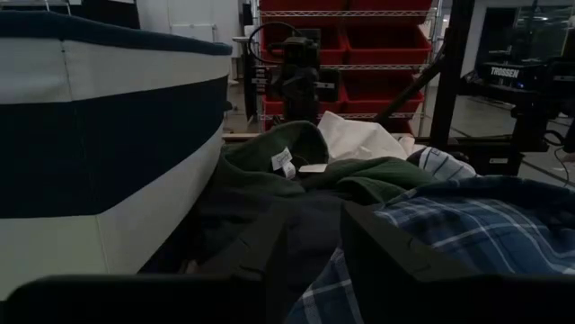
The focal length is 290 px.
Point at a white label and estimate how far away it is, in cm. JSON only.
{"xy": [288, 167], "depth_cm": 38.3}
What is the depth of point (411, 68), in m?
2.143
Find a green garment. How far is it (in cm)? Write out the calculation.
Position in the image: (370, 181)
Edges: (223, 151), (427, 172)
Size in the image = sqrt((427 - 223)^2 + (172 - 151)^2) = 205 px
True size ≈ 24.6 cm
Distance = focal length * true size / size in the image = 290 * 24.6 / 205 = 34.8 cm
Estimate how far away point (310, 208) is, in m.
0.275
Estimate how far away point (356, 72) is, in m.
2.184
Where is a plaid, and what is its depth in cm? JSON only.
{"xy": [496, 220], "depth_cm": 14.7}
